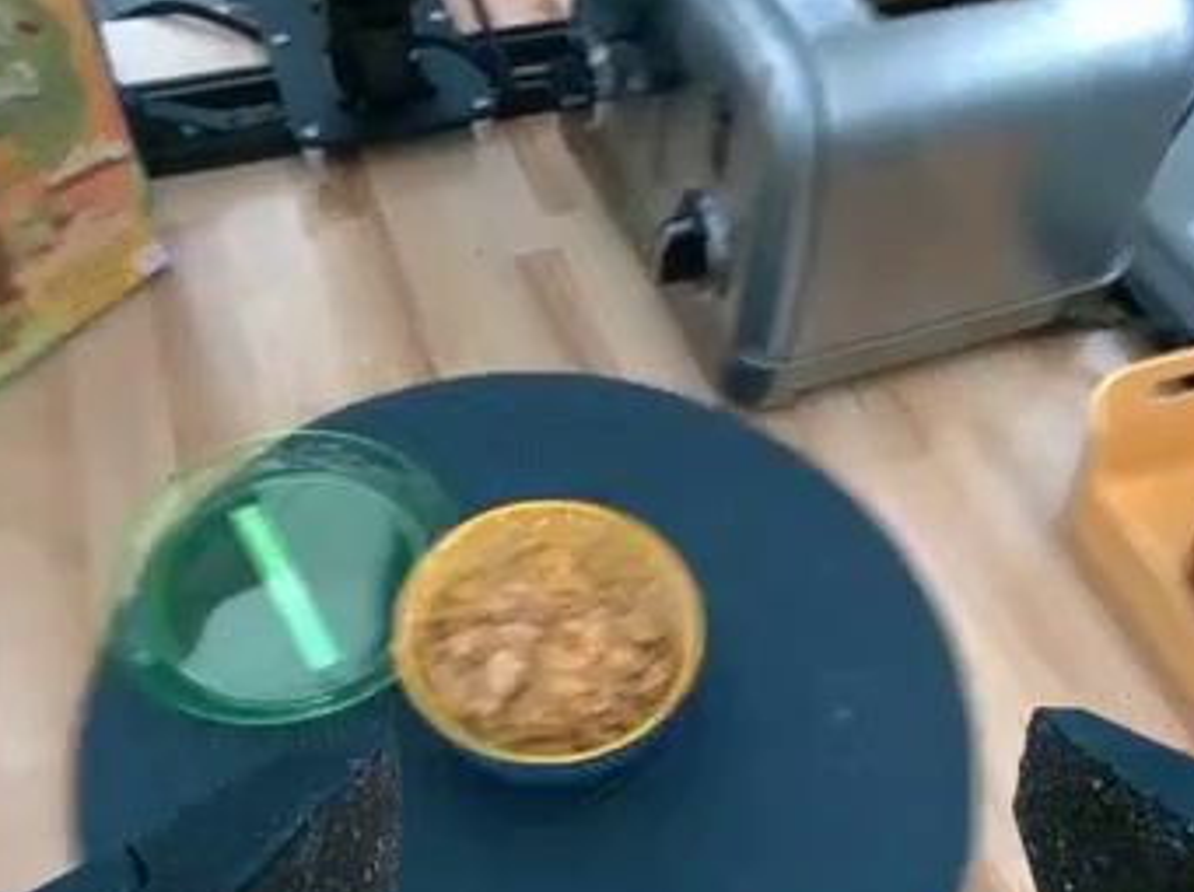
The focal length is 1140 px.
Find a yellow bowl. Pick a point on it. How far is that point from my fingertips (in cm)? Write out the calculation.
Where the fingertips would meet: pixel (727, 741), depth ≈ 10.9 cm
Yellow bowl: pixel (593, 526), depth ≈ 48.2 cm
Ahead = object depth − fingertip depth = 48.2 − 10.9 = 37.3 cm
Right of the fingertips ≈ -2.0 cm
Down from the fingertips ≈ -2.8 cm
Straight-line distance = √(ahead² + right² + down²) = √(37.3² + (-2.0)² + (-2.8)²) = 37.5 cm
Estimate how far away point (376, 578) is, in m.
0.524
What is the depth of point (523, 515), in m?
0.482
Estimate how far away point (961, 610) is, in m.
0.532
